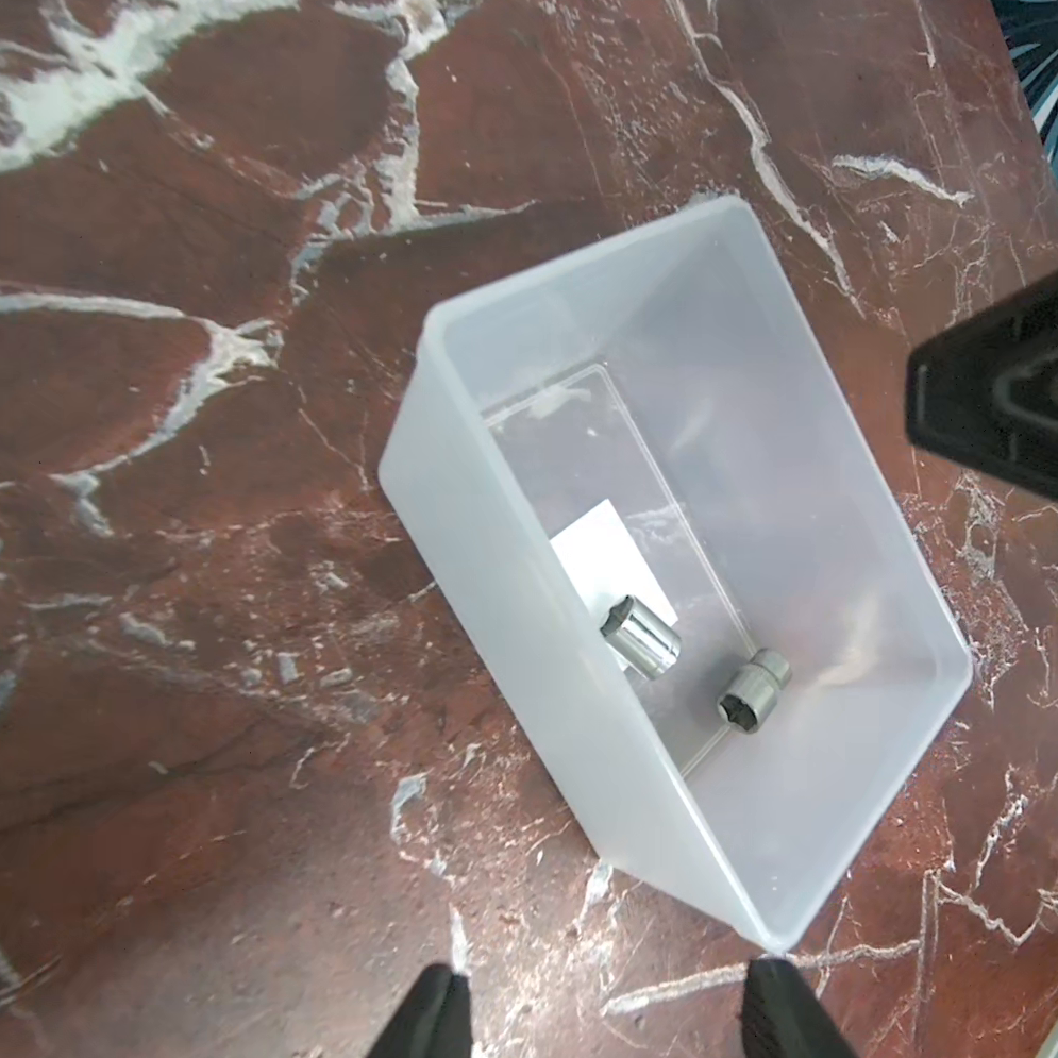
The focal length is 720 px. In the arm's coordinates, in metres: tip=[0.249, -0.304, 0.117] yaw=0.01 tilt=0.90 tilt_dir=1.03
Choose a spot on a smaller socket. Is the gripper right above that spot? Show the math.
Smaller socket: at (752, 691)
Spot straight below the gripper: (374, 896)
Offset right in the image: about 0.112 m
Offset up in the image: about 0.053 m
Image right, in the arm's axes = (cos(yaw), sin(yaw)) = (cos(0.01), sin(0.01)) = (1.000, 0.010)
Image up, in the arm's axes = (-sin(yaw), cos(yaw)) = (-0.010, 1.000)
Move = offset right * image right + offset up * image up = 0.112 * (1.000, 0.010) + 0.053 * (-0.010, 1.000) = (0.111, 0.054) m
Target = tip + move = (0.249, -0.304) + (0.111, 0.054) = (0.360, -0.250) m
Distance to move = sqrt(0.111^2 + 0.054^2) = 0.123 m
Lined up (within 0.02 m)? 0.123 >= 0.02, so no
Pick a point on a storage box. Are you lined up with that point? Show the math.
Storage box: at (624, 378)
Spot straight below the gripper: (374, 896)
Offset right in the image: about 0.070 m
Offset up in the image: about 0.151 m
Image right, in the arm's axes = (cos(yaw), sin(yaw)) = (cos(0.01), sin(0.01)) = (1.000, 0.010)
Image up, in the arm's axes = (-sin(yaw), cos(yaw)) = (-0.010, 1.000)
Move = offset right * image right + offset up * image up = 0.070 * (1.000, 0.010) + 0.151 * (-0.010, 1.000) = (0.068, 0.152) m
Target = tip + move = (0.249, -0.304) + (0.068, 0.152) = (0.317, -0.152) m
Distance to move = sqrt(0.068^2 + 0.152^2) = 0.167 m
Lined up (within 0.02 m)? 0.167 >= 0.02, so no
